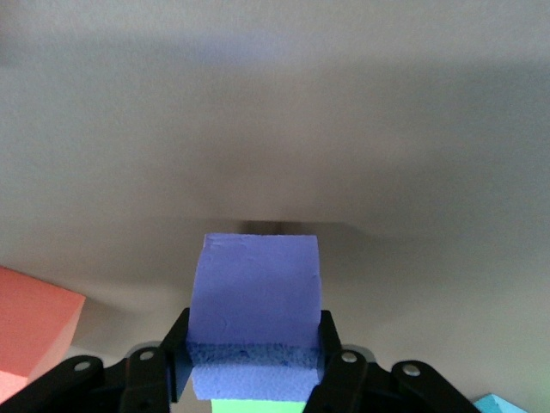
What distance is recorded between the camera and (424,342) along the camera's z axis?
24.7cm

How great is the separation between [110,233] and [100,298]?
0.057 meters

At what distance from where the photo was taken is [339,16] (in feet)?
0.468

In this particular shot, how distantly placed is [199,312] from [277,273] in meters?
0.039

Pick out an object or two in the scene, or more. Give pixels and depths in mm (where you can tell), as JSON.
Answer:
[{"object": "purple block", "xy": [253, 296], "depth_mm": 146}, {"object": "green block", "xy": [257, 406]}, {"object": "orange block", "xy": [33, 323], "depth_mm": 198}]

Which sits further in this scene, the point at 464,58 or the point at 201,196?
the point at 201,196

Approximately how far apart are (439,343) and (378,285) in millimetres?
81

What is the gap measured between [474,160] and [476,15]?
6.9cm

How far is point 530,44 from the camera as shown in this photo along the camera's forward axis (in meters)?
0.147

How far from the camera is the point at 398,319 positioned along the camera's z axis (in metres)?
0.234

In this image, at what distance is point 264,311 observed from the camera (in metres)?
0.141

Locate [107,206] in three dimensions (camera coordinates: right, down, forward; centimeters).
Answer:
(-9.8, -0.2, 19.1)

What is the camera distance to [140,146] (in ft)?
0.569

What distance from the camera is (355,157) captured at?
17.4 cm

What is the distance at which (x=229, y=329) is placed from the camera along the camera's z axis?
5.31 inches

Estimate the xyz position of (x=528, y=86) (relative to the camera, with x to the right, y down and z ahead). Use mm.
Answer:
(119, -58, 156)

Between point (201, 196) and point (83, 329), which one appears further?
point (83, 329)
